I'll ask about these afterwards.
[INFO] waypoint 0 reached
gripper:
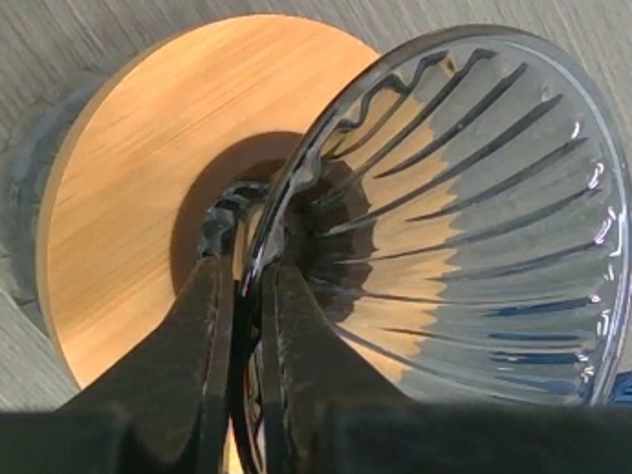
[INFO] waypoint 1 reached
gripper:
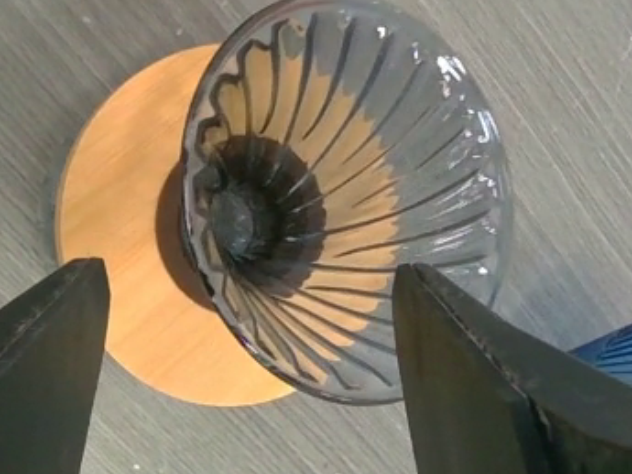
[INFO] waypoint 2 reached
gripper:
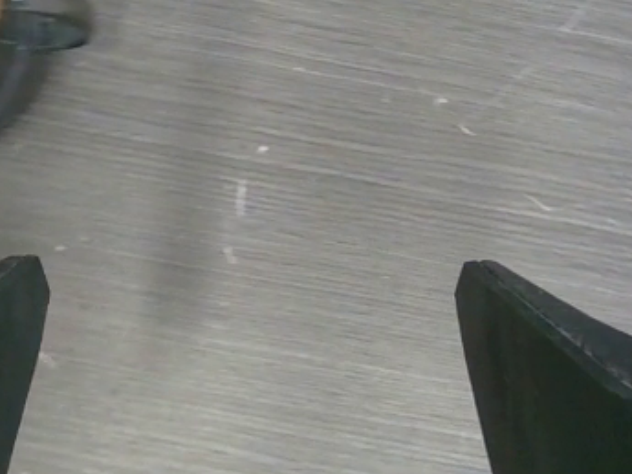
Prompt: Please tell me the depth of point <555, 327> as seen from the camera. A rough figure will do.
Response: 11 centimetres

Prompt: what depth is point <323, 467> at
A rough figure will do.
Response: 37 centimetres

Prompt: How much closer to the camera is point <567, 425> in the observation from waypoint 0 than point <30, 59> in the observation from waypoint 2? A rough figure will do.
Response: 31 centimetres

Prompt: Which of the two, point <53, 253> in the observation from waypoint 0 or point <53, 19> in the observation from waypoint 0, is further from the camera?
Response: Point <53, 19> in the observation from waypoint 0

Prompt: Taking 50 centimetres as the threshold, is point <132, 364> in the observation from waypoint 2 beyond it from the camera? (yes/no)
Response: No

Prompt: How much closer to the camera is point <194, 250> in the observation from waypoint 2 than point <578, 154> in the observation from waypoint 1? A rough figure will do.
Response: 11 centimetres

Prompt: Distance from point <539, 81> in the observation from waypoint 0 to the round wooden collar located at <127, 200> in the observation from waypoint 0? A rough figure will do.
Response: 9 centimetres

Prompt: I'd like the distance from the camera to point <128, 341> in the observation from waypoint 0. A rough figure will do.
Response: 19 centimetres

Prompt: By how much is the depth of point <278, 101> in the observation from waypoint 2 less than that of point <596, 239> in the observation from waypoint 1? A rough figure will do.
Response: 11 centimetres

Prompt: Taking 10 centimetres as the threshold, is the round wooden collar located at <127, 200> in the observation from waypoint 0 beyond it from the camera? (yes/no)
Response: Yes

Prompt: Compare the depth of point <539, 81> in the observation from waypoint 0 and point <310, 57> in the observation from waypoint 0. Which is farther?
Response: Point <310, 57> in the observation from waypoint 0

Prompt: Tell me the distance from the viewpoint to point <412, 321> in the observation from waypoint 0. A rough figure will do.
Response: 18 centimetres

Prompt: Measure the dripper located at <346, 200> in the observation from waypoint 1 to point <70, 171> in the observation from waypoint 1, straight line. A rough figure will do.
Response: 9 centimetres

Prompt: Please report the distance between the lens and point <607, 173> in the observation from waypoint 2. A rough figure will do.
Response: 38 centimetres

